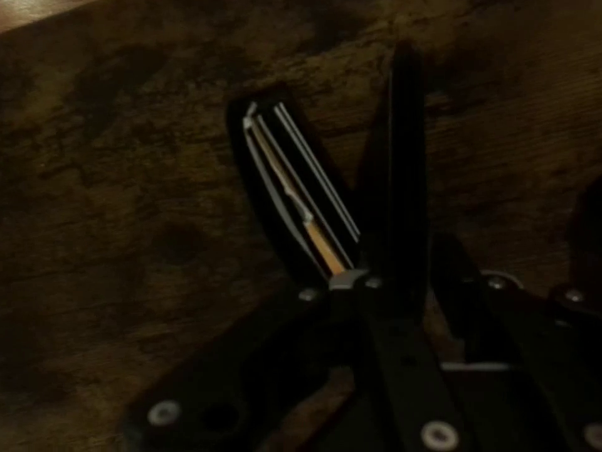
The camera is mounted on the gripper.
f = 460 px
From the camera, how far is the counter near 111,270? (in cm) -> 28.4 cm
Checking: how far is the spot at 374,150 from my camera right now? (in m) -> 0.235 m
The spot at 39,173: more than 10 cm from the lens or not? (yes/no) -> yes
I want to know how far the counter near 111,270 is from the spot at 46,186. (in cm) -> 5.9 cm
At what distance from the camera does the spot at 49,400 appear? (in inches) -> 12.9 in
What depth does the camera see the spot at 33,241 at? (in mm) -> 285 mm
